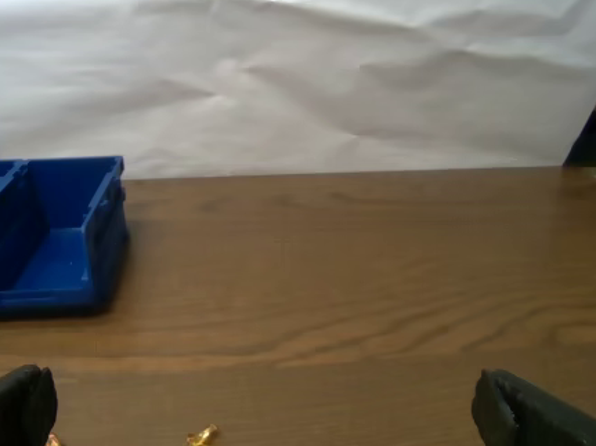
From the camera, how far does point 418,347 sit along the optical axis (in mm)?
346

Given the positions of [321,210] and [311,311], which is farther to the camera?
[321,210]

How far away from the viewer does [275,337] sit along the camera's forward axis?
346 millimetres

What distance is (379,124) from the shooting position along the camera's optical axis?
24.12 inches

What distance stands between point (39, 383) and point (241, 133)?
518mm

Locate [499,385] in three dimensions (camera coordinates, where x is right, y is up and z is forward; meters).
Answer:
(0.041, -0.034, 0.095)

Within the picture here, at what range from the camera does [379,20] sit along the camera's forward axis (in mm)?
549

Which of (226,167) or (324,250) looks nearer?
(324,250)

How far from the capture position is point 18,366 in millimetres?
307

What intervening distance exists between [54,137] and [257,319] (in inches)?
14.67

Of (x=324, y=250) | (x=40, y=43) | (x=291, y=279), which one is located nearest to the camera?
(x=291, y=279)

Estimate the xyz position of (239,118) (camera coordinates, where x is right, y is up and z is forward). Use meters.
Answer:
(-0.074, 0.133, 0.574)

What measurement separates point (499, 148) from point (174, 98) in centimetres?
45.4

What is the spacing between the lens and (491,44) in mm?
588

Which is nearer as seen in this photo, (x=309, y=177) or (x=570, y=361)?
(x=570, y=361)

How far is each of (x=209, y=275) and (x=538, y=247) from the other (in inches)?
13.39

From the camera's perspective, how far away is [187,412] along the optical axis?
28.2 cm

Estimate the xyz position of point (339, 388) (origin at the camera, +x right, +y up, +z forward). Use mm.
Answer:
(28, -113, 307)

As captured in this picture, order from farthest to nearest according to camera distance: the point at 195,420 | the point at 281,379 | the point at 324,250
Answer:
the point at 324,250 → the point at 281,379 → the point at 195,420

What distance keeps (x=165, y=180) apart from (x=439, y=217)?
1.138ft

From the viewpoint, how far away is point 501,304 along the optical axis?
39.8cm

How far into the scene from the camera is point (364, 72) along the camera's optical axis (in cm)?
57.5
